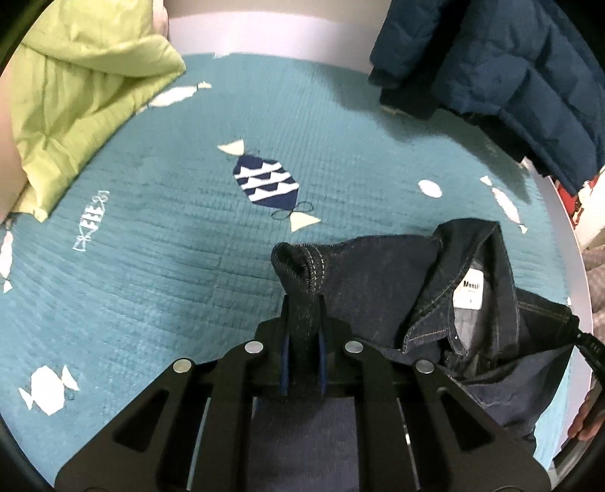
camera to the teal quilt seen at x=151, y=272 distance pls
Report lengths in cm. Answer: 20.9
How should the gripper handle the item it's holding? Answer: Keep a firm grip on the fabric and lift it slowly so it doesn't snag or slip.
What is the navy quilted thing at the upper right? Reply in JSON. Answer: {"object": "puffy quilted garment, likely a jacket"}
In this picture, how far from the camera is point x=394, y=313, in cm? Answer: 15.8
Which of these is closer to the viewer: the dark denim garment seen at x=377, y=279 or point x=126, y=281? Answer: dark denim garment seen at x=377, y=279
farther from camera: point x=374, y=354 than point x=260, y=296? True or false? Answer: false
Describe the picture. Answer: A black gripper holds a dark denim garment over a blue-green surface printed with wrapped candies, with a yellow-green cloth at the upper left and a navy quilted item at the upper right.
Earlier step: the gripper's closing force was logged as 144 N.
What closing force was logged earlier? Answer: The logged closing force was 144 N.
